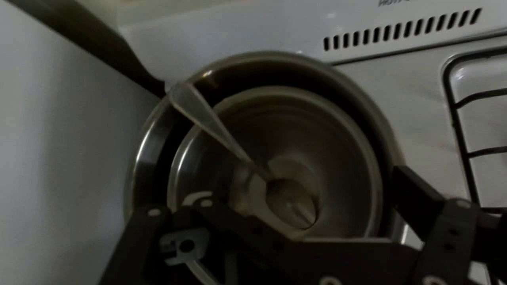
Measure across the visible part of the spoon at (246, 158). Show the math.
Real span: about 19.0 cm
Opposite edges: (174, 85), (312, 224)
Span in the image = sqrt((312 - 174)^2 + (224 - 85)^2) = 196 px
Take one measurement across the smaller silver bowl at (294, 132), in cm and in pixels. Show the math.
Real span: about 17.0 cm
Opposite edges: (184, 137), (381, 183)
Span in the image = sqrt((381 - 184)^2 + (183 - 137)^2) = 202 px
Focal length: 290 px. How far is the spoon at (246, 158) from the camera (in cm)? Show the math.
Distance from the camera = focal length * real span / span in the image = 290 * 19.0 / 196 = 28.1 cm
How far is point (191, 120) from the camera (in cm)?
25.1
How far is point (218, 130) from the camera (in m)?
0.258
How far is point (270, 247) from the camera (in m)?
0.084
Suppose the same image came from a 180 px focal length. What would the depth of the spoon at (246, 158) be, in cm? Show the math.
Distance from the camera = focal length * real span / span in the image = 180 * 19.0 / 196 = 17.4 cm
